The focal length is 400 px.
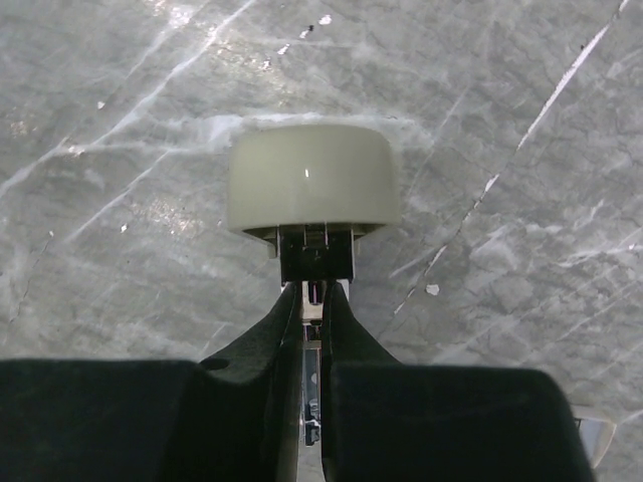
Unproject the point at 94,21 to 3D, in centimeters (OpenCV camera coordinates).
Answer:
(-8.8, -8.2, 14.8)

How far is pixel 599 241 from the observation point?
19.6 centimetres

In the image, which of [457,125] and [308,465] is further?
[457,125]

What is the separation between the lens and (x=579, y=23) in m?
0.169

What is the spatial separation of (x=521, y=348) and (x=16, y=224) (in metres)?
0.243

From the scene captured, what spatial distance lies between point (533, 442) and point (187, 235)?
0.162 meters

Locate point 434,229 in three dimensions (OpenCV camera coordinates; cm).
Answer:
(4.9, -0.4, 18.4)

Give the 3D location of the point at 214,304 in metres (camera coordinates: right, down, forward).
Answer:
(-0.052, 0.030, 0.181)

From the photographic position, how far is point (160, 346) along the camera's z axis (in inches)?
7.19

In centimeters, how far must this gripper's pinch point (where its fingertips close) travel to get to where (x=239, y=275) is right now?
4.6

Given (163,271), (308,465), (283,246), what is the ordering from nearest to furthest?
(308,465), (283,246), (163,271)

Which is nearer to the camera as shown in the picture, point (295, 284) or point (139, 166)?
point (295, 284)

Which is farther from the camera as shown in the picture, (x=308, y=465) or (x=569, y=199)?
(x=569, y=199)

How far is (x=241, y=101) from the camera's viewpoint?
6.33 inches

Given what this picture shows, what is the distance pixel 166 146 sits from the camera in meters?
0.162

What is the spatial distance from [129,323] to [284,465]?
0.131m

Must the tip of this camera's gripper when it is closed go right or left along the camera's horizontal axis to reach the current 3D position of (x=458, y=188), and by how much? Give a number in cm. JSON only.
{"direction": "right", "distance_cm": 6.5}

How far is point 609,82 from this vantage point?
6.95 inches

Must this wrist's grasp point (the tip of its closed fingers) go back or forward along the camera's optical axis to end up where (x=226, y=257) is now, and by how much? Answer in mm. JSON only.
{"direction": "forward", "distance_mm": 27}

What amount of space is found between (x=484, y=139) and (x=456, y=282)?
6.8 cm

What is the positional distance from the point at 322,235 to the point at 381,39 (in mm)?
91

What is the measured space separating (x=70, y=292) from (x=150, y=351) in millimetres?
43

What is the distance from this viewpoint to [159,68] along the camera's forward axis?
0.154m

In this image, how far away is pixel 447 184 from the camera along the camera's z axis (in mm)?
179

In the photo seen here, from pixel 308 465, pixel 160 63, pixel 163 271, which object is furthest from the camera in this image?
pixel 163 271

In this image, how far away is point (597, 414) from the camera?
22.3cm

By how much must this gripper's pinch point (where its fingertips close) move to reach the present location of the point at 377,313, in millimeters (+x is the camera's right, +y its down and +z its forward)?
(29, 18, 42)
